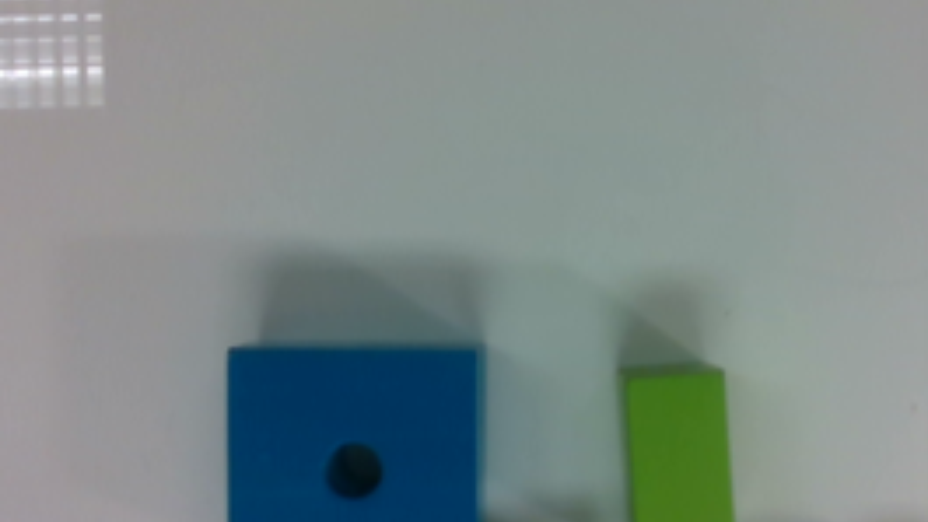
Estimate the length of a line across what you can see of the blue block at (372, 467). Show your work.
Real size ≈ 7.0 cm
Edges: (229, 467), (478, 467)
Apparent size = 478 - 229 = 249 px
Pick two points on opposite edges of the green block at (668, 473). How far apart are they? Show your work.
Real size ≈ 2.8 cm
Edges: (633, 476), (731, 469)
Apparent size = sqrt((731 - 633)^2 + (476 - 469)^2) = 98 px
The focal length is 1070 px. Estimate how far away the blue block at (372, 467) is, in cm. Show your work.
Distance from the camera = focal length * real size / apparent size = 1070 * 7.0 / 249 = 30.1 cm
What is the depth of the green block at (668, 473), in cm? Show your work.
Distance from the camera = focal length * real size / apparent size = 1070 * 2.8 / 98 = 30.6 cm
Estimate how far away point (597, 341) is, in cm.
33.0
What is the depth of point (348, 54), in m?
0.33
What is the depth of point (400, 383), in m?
0.30
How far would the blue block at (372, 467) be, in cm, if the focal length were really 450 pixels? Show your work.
Distance from the camera = focal length * real size / apparent size = 450 * 7.0 / 249 = 12.7 cm
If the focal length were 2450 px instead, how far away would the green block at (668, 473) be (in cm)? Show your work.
Distance from the camera = focal length * real size / apparent size = 2450 * 2.8 / 98 = 70.0 cm
